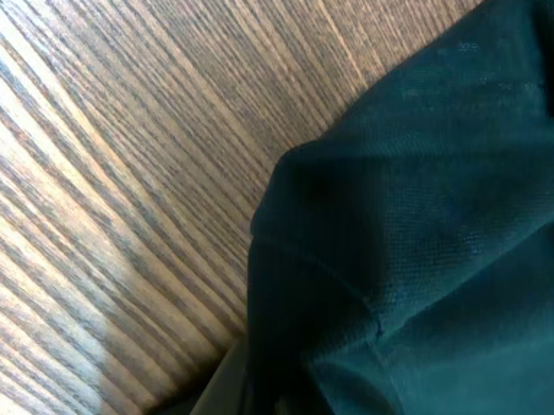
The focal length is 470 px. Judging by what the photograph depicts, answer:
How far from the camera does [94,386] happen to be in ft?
0.530

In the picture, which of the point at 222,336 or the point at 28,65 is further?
the point at 222,336

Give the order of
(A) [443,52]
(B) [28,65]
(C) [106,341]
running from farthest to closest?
(C) [106,341] > (A) [443,52] > (B) [28,65]

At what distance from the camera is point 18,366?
0.149 m

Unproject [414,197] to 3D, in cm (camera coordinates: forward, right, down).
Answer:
(14.5, 4.2, -0.3)

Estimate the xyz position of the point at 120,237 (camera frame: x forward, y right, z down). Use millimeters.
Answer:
(136, -45, 9)

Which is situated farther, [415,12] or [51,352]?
[51,352]

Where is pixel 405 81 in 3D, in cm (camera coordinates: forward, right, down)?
(13.3, 3.7, -3.6)

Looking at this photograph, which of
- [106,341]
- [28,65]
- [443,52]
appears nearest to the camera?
[28,65]

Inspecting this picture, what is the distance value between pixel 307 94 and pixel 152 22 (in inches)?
1.75

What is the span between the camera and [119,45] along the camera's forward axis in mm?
110

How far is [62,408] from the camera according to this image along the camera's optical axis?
163mm

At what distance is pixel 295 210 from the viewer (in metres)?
0.141

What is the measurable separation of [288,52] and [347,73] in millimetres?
18

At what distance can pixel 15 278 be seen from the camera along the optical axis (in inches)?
5.26

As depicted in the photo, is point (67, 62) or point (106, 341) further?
point (106, 341)

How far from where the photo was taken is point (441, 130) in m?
0.144

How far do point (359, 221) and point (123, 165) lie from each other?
0.230 ft

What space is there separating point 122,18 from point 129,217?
0.054m

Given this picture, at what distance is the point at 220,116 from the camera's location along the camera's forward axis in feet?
0.412

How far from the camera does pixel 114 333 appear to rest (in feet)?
0.500

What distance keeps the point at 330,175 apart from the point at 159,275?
0.199ft

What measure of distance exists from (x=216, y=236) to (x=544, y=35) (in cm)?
11.5
